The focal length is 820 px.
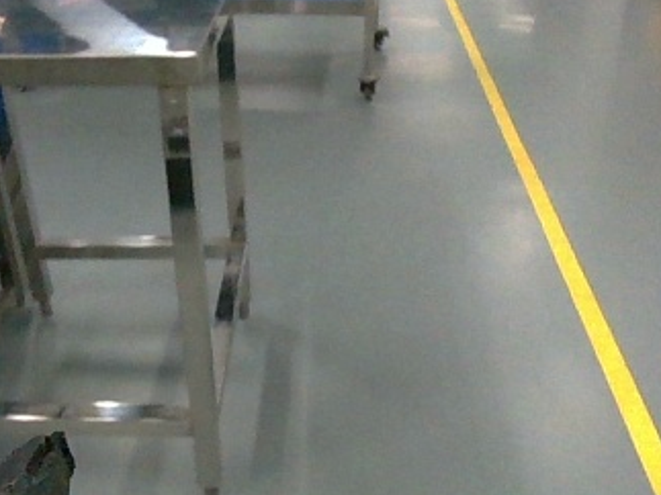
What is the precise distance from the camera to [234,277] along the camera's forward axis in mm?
1694

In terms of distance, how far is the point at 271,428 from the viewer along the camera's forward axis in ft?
5.194

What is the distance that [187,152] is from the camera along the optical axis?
1.074m

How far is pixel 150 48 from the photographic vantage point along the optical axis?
1.041 meters

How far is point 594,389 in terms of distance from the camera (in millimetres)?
1702

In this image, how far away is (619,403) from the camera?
1662mm

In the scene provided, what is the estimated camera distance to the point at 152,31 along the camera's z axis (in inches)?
43.91

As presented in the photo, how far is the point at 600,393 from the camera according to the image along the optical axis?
168.9 centimetres

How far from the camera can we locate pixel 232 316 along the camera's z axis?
1.579 metres
